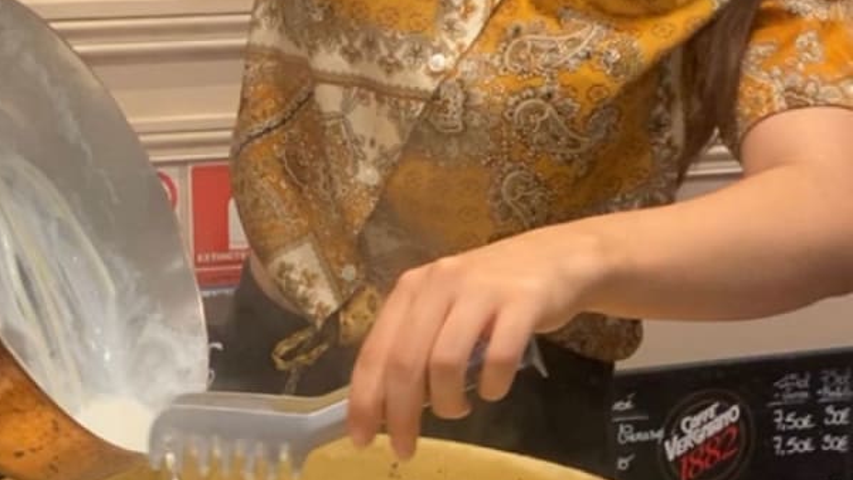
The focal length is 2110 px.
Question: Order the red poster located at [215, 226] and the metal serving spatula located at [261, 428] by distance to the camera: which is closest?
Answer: The metal serving spatula is in front.

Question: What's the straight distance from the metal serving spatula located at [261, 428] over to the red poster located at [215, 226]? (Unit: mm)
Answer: Around 892 mm.

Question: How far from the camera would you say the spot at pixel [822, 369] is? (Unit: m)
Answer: I'd say 1.898 m.

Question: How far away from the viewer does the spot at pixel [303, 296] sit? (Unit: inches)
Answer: Somewhere near 50.4 in.

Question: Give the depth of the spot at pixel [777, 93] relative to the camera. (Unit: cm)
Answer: Roughly 108.0 cm.

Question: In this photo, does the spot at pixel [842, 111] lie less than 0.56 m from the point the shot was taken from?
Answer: no

